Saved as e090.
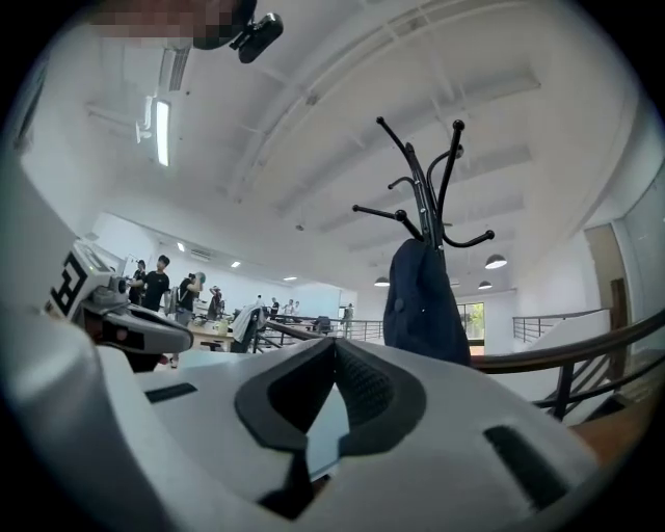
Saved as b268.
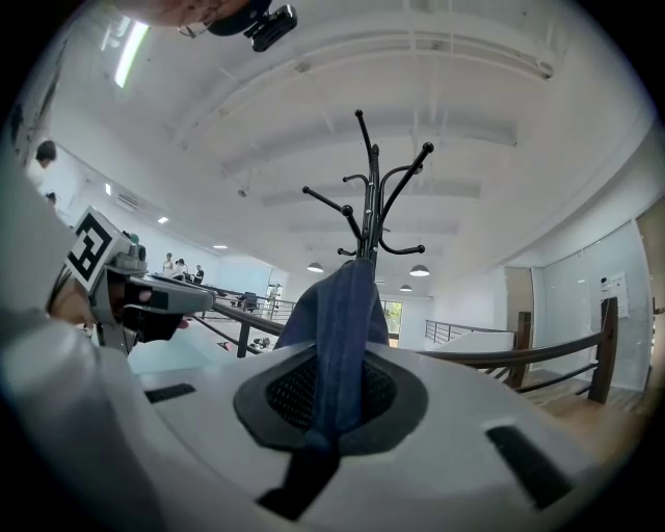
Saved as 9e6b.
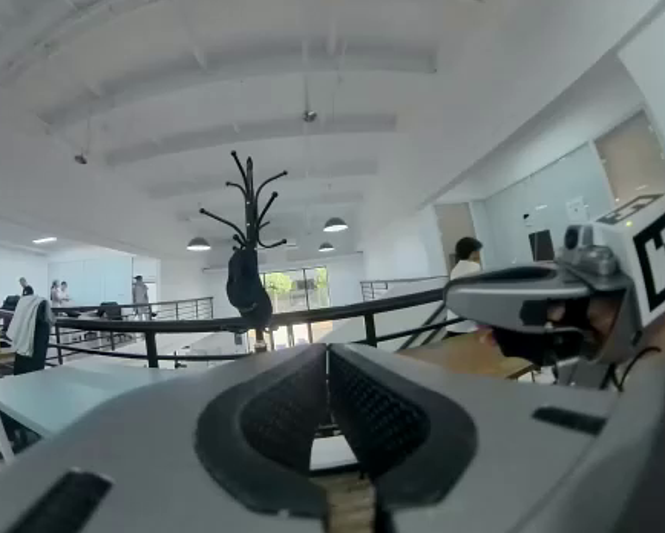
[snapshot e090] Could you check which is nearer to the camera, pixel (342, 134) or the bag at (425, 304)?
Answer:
The bag at (425, 304).
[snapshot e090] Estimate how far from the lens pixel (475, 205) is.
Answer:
9.0 feet.
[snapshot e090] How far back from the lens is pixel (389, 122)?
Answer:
5.8 feet.
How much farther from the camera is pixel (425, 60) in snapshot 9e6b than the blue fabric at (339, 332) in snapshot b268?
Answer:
6.9 feet.
